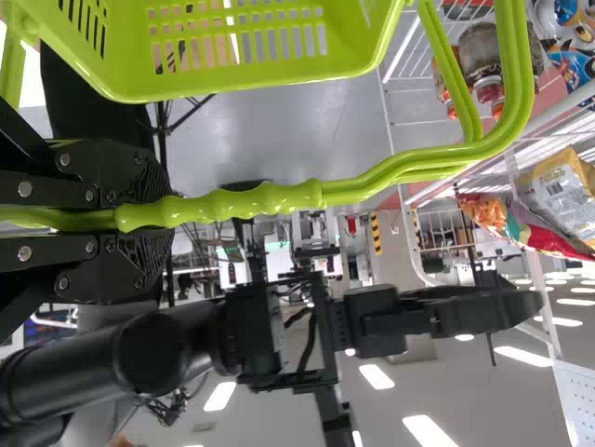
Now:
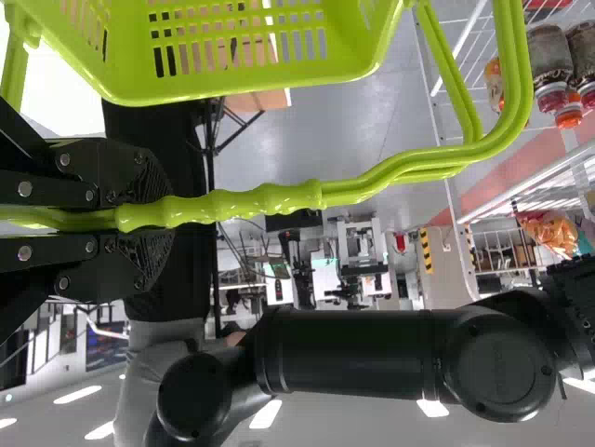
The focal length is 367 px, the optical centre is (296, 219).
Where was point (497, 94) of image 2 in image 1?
[442, 84]
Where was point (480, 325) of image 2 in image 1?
moved
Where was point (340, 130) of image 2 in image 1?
[295, 114]
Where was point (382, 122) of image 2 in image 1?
[336, 107]
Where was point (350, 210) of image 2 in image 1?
hidden
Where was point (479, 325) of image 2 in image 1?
moved
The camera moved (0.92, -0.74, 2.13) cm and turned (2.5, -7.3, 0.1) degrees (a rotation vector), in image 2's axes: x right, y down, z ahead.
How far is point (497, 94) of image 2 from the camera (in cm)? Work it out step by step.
In image 1: (442, 84)
Lens distortion: small
Corrected for the turn = (442, 84) rotated by (-2.5, 7.3, -0.1) degrees = (496, 94)
Disparity in x = 496 - 497 = -1 px, too small to triangulate
Estimated depth ≈ 63.8 cm
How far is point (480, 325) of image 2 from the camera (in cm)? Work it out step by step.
In image 1: it moved, so can't triangulate
Estimated depth ≈ 26.4 cm
